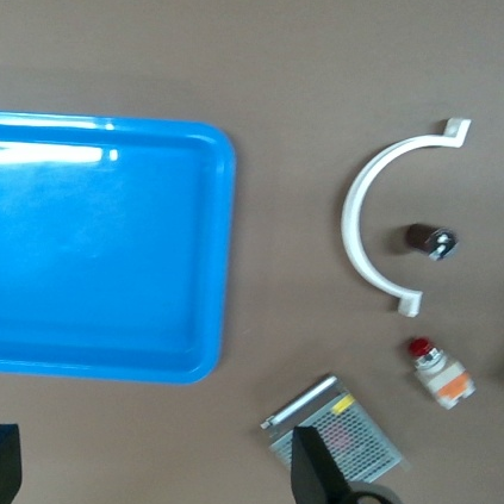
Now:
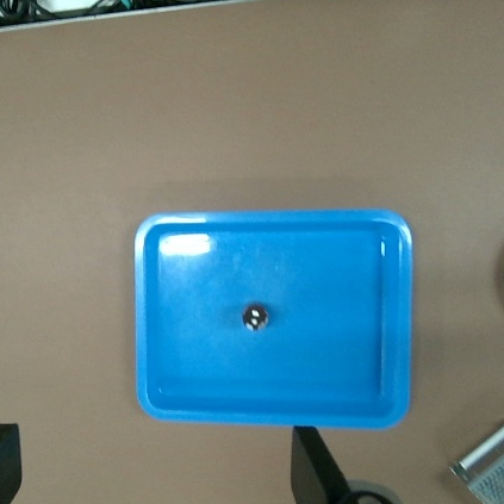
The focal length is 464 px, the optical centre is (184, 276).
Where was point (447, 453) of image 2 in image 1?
[260, 409]
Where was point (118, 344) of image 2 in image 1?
out of view
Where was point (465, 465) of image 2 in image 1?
[276, 422]
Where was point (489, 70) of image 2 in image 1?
out of view
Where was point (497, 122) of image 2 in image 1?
[354, 20]
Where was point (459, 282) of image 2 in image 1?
[291, 220]
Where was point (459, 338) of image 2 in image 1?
[285, 285]
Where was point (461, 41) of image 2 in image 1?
out of view
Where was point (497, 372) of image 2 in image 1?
[322, 324]
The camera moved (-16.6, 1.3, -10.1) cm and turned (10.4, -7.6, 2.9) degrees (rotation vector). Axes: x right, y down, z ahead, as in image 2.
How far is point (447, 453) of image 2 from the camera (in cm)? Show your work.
Same point in image 1: (260, 409)
Lens distortion: small
Without the rotation = (260, 409) rotated by (-10.4, 7.6, -2.9) degrees = (343, 507)
Shift in x = 343 − 447 = -104 px
Pixels from centre = 343 − 184 = 159 px
Depth = (focal length × move right − pixels from centre × move ahead) / shift = (464 × (-16.6) − 159 × (-10.1)) / (-104) = (-7702.4 − (-1605.9)) / (-104) = -6096.5 / (-104) = 58.6 cm
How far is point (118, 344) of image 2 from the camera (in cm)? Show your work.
Same point in image 1: out of view, so can't triangulate
Estimated depth ≈ 62.6 cm
